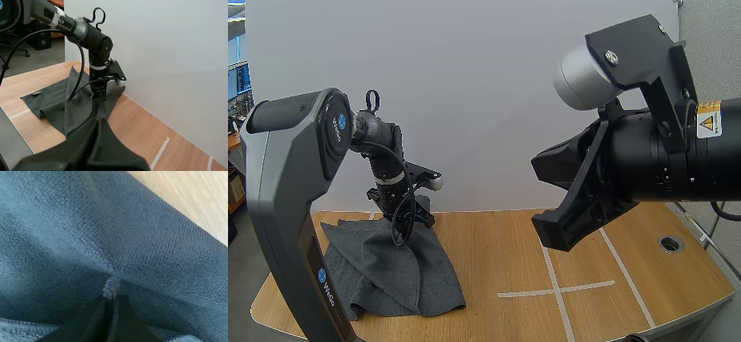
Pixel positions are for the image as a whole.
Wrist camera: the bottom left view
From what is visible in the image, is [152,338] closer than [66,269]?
Yes

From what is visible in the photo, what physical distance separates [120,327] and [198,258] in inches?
3.71

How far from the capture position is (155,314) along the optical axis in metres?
0.164

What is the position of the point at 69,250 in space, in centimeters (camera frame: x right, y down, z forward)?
(-3.0, -0.4, 14.8)

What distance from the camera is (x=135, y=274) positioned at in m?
0.148

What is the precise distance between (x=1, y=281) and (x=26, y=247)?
0.119ft

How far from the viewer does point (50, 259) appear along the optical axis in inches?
6.32

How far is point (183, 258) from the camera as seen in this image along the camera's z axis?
0.147 meters

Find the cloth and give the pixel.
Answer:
[111,287]

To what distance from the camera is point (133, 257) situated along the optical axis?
145 millimetres

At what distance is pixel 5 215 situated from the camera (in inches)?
6.23

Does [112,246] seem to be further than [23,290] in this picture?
No

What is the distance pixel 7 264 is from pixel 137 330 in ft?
0.413

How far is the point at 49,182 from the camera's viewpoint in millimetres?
137

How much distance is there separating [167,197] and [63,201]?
0.083 metres

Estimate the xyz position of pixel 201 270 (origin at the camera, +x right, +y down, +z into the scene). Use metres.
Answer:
(0.066, 0.010, 0.149)

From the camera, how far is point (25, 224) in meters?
0.156

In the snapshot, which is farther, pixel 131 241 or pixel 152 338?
pixel 131 241
